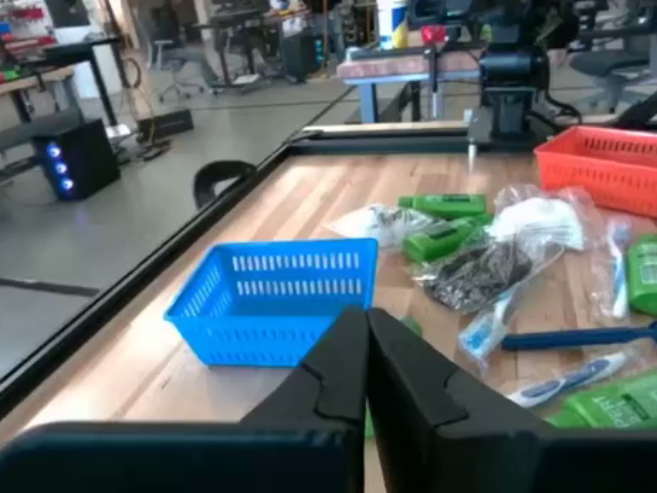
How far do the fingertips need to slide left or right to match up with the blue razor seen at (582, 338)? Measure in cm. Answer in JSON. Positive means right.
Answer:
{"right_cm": 17.9}
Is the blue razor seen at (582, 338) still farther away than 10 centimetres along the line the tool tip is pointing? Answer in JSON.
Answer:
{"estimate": true}
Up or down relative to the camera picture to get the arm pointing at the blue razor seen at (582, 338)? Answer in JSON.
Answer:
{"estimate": "down"}
